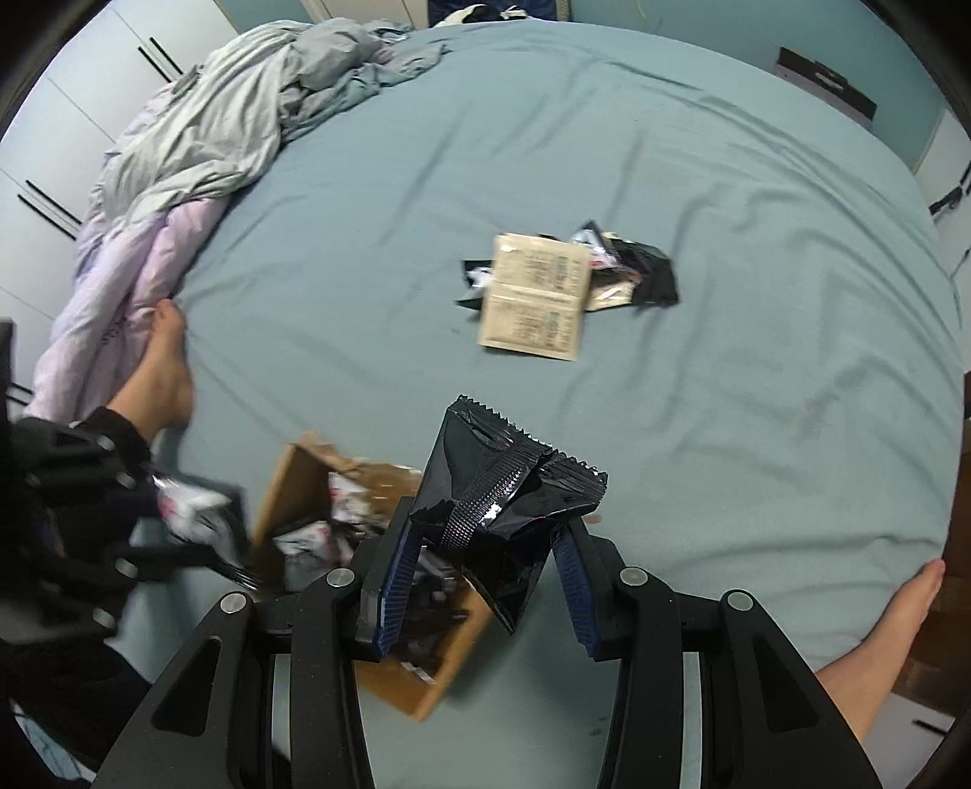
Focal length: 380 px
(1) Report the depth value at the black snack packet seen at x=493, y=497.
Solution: 3.7 in
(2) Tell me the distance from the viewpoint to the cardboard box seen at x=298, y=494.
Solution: 9.9 in
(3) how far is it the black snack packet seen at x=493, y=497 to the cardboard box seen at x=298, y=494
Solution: 8.4 in
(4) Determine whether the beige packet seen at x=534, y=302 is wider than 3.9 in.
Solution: No
